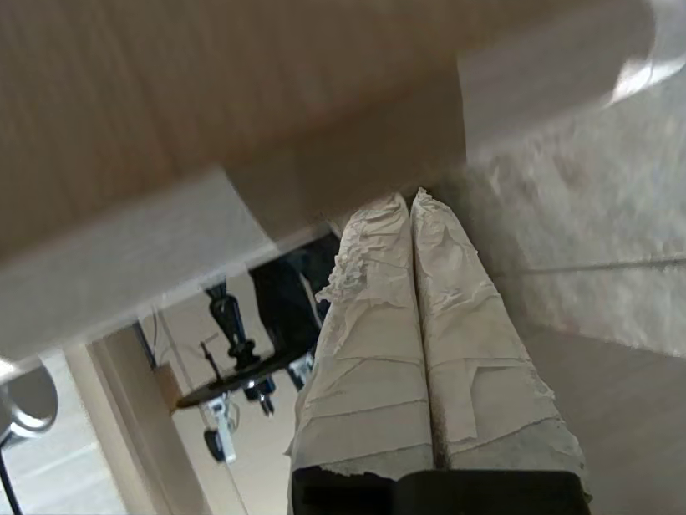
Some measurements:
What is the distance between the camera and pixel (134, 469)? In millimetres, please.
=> Roughly 1324 mm.
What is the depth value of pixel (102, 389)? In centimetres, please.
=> Approximately 133.7 cm.
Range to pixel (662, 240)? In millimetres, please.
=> Roughly 266 mm from the viewpoint.
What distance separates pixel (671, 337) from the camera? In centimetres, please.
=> Approximately 30.0 cm.
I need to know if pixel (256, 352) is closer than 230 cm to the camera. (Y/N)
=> Y
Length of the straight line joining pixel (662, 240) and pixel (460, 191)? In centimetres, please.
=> About 38.8 cm.
